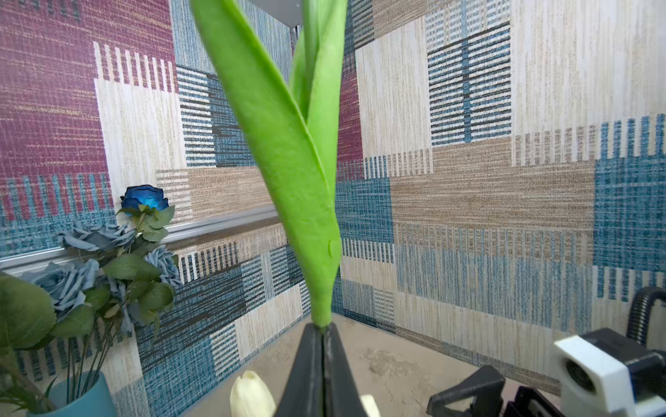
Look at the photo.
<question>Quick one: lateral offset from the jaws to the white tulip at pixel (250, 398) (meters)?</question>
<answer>left 0.049</answer>
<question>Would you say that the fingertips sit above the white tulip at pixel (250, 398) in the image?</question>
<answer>yes</answer>
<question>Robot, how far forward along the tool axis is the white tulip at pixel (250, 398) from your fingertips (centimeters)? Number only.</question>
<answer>3.1</answer>
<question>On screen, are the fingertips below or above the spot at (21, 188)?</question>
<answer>below</answer>
